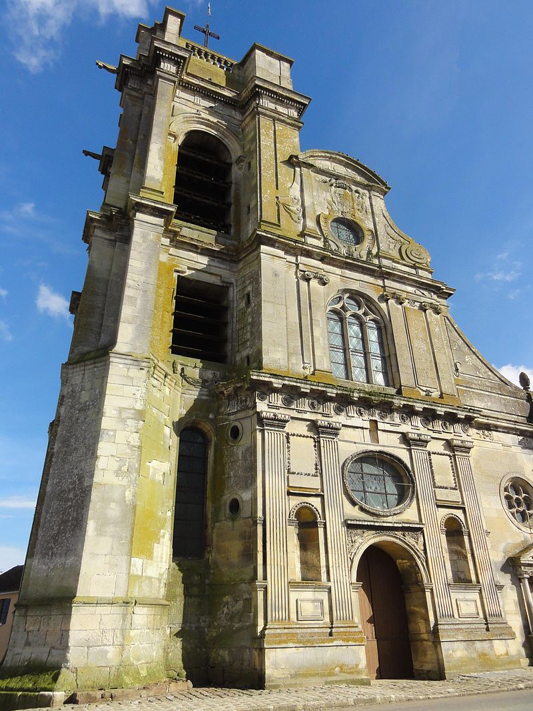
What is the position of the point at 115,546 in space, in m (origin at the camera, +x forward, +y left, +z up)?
(10.07, 2.78, -3.53)

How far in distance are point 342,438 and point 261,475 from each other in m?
2.51

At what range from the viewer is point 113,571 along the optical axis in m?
9.87

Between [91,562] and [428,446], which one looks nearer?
[91,562]

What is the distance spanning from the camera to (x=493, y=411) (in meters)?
16.6

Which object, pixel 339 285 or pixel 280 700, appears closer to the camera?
pixel 280 700

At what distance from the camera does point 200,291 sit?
639 inches

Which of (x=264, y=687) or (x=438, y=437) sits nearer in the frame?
(x=264, y=687)

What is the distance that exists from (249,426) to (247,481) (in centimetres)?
125

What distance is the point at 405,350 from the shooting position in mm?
16156

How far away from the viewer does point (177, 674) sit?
10453 millimetres

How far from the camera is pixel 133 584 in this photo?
1000cm

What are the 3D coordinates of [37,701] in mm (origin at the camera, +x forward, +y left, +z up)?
(8414, 3528, -5330)

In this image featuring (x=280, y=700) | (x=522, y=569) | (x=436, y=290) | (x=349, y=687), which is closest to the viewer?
(x=280, y=700)

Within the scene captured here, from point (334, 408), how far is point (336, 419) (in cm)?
30

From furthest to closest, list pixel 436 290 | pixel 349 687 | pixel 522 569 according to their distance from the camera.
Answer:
1. pixel 436 290
2. pixel 522 569
3. pixel 349 687

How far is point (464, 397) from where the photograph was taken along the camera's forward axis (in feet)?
55.0

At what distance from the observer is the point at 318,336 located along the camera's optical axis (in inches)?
581

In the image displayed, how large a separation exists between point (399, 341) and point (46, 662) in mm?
11816

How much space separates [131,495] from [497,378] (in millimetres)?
12615

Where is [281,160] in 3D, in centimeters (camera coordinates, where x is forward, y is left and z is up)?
(1791, -49, 638)

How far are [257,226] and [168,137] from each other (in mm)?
4195

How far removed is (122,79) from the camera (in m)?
18.4
